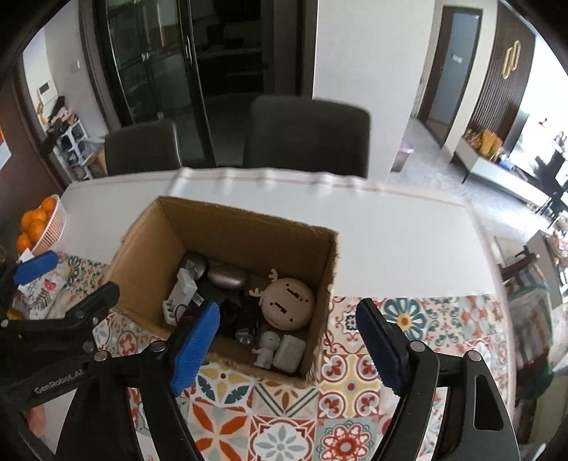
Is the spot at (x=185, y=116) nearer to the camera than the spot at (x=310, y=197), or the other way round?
The spot at (x=310, y=197).
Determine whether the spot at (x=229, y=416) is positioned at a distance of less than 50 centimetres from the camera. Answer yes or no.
Yes.
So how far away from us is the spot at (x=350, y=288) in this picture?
34.6 centimetres.
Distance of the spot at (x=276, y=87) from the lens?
118.4 centimetres.
